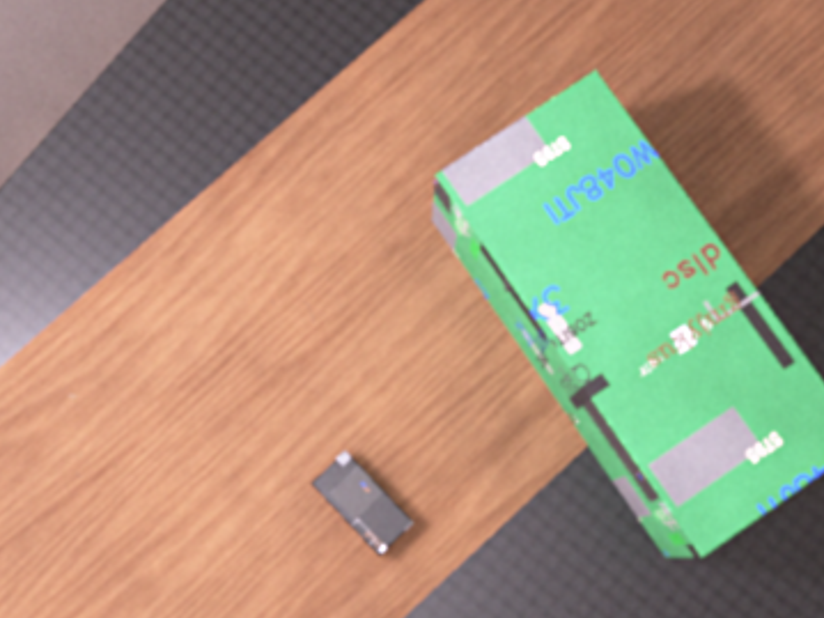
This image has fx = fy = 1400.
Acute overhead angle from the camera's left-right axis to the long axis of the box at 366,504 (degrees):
46
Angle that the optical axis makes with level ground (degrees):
80
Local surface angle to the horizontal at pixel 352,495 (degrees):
0
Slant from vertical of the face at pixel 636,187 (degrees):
90
